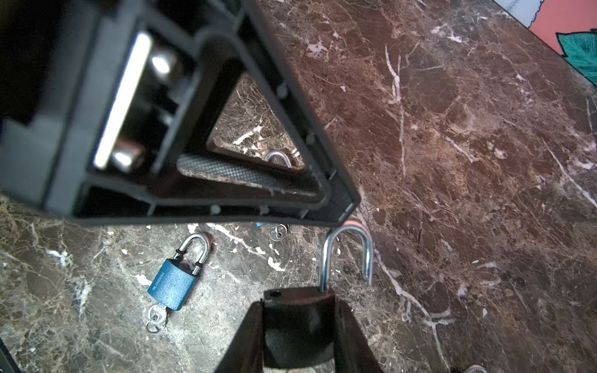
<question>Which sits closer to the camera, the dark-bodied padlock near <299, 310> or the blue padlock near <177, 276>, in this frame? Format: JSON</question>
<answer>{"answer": "dark-bodied padlock"}</answer>
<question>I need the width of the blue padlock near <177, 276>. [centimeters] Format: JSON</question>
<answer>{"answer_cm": 3.7}</answer>
